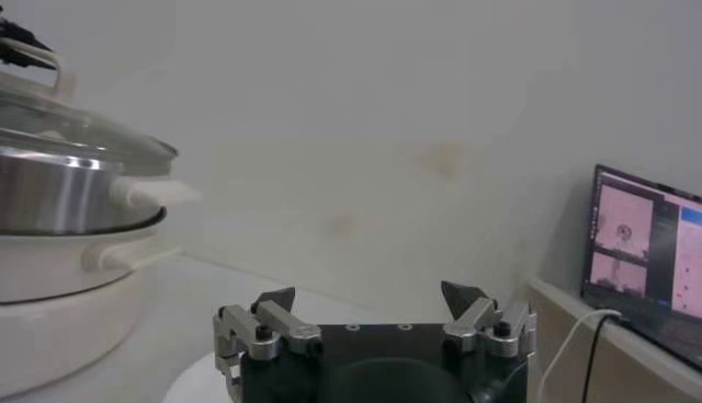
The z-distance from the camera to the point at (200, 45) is 66.3 cm.
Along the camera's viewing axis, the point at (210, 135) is 68.0 cm out.
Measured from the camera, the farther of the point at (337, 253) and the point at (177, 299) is the point at (337, 253).
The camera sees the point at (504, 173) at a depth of 70.5 cm.
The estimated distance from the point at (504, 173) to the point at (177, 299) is 61.5 cm.
